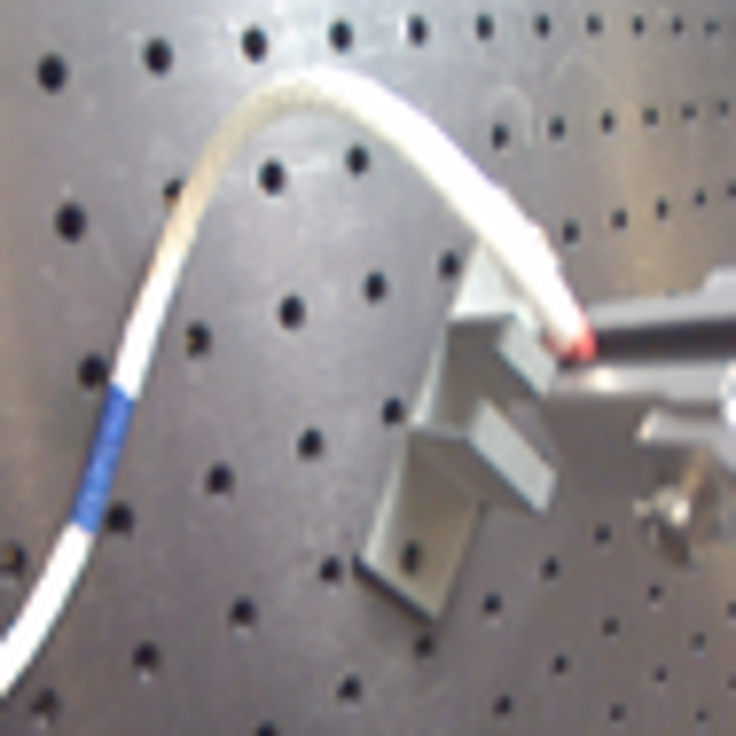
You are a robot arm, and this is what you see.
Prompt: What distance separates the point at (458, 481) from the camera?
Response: 20 cm

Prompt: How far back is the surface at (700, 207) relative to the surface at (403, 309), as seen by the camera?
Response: 7 cm

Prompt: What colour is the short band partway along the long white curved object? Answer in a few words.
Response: The band is blue

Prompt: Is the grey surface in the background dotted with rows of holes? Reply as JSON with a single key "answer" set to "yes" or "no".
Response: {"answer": "yes"}

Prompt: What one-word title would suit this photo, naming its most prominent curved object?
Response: Cable

